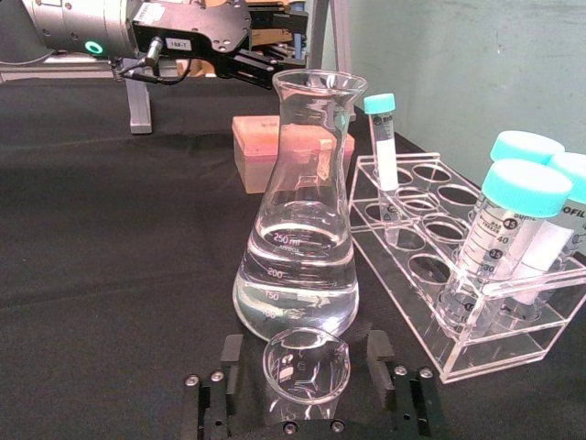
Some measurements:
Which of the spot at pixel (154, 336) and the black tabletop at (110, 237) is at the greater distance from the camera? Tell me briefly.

Farther: the black tabletop at (110, 237)

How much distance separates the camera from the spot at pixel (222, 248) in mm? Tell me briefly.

It's 294 mm away.

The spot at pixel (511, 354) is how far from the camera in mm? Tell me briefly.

Roughly 223 mm.

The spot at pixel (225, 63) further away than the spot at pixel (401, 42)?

No

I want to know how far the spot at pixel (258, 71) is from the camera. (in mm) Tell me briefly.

Maybe 291 mm.

